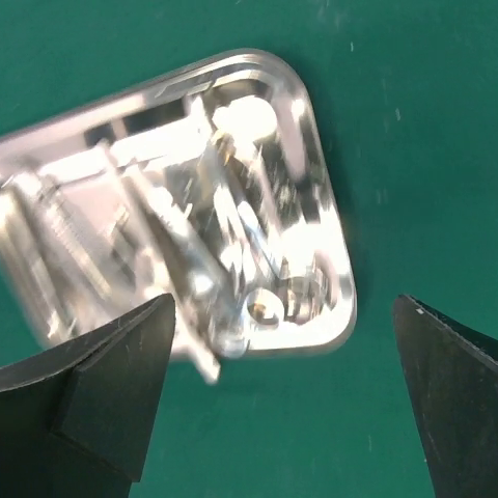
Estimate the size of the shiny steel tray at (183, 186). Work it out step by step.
Real span ≈ 18.1 cm
Opposite edges: (116, 96), (218, 371)
Span in the image = √((218 − 116)² + (371 − 96)²) = 293 px
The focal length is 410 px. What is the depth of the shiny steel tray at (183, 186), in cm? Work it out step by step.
Distance = focal length × real span / span in the image = 410 × 18.1 / 293 = 25.3 cm
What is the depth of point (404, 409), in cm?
24.8
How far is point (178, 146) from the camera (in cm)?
22.3
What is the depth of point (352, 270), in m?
0.223
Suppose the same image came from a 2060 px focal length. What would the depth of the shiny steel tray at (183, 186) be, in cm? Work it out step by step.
Distance = focal length × real span / span in the image = 2060 × 18.1 / 293 = 127.3 cm
